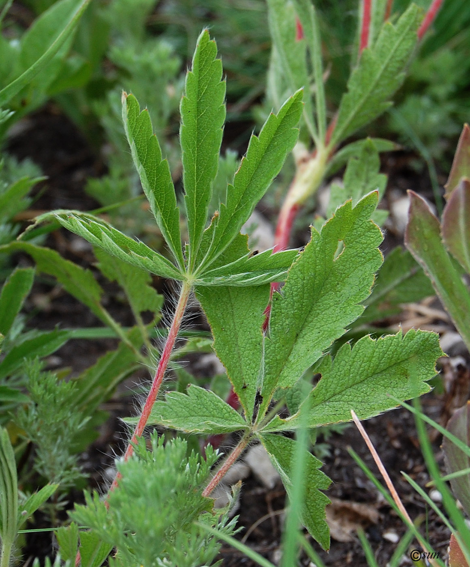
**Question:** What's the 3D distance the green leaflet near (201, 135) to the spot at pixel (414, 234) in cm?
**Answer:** 5 cm

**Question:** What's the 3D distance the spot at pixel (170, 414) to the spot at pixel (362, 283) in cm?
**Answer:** 4 cm

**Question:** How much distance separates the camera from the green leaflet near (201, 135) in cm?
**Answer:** 17 cm

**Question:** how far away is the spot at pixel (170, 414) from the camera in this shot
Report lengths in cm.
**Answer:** 17 cm

